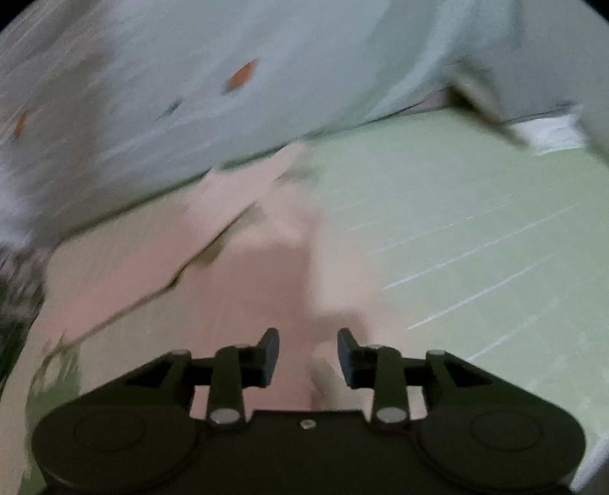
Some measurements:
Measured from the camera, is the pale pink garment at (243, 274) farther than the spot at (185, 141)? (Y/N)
N.
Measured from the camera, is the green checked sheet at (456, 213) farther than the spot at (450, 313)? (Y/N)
Y.
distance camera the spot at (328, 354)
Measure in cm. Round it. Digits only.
21
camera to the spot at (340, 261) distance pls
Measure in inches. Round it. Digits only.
11
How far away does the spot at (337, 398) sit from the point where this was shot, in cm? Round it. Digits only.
18
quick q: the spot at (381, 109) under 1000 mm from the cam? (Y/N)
Y.
